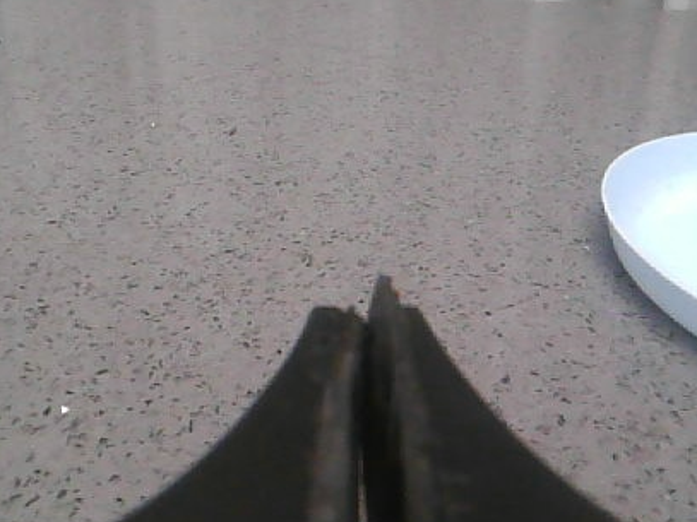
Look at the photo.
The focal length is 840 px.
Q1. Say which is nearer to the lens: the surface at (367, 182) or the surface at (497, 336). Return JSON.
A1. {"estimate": "surface at (497, 336)"}

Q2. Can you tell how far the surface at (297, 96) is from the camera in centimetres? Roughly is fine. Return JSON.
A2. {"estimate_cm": 44}

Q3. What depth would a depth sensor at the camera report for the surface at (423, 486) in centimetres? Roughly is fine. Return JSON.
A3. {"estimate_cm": 8}

